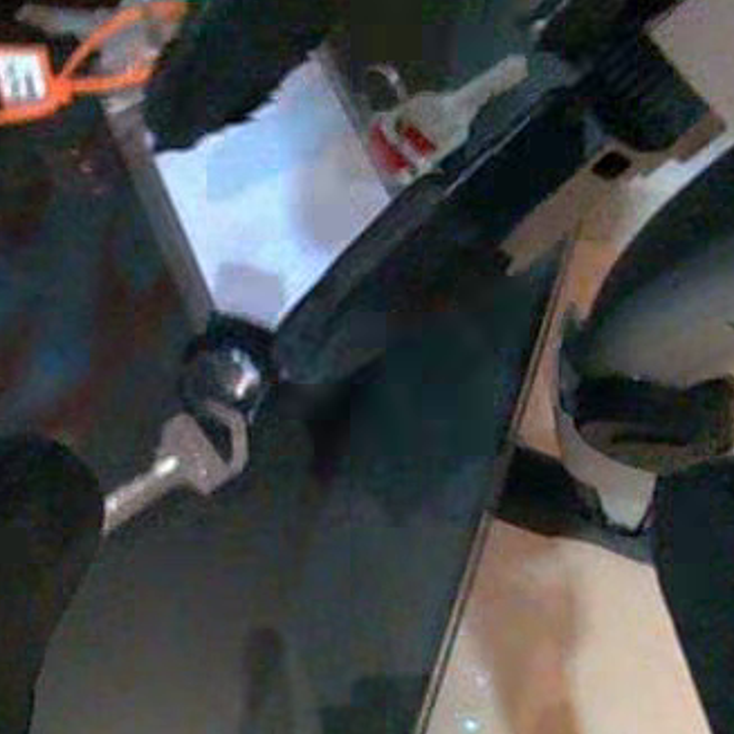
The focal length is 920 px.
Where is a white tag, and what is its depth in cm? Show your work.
Pixel: (21, 66)
Opposite edges: (19, 48), (19, 104)
Size in the image = 104 - 48 = 56 px
Real size: about 1.6 cm
Distance = focal length * real size / size in the image = 920 * 1.6 / 56 = 26.3 cm
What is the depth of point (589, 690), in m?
0.776
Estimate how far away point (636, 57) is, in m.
0.135
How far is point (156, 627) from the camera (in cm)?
23.1
